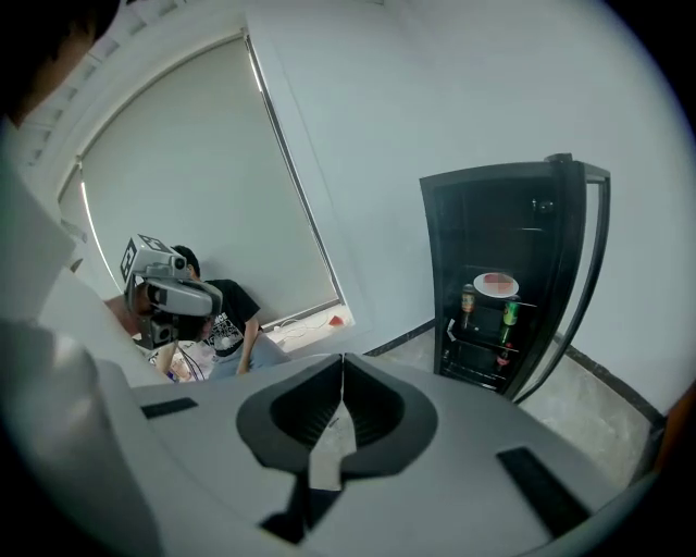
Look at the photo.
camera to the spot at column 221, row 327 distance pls 767 millimetres
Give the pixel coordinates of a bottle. column 468, row 299
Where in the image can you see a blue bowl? There isn't a blue bowl in this view.
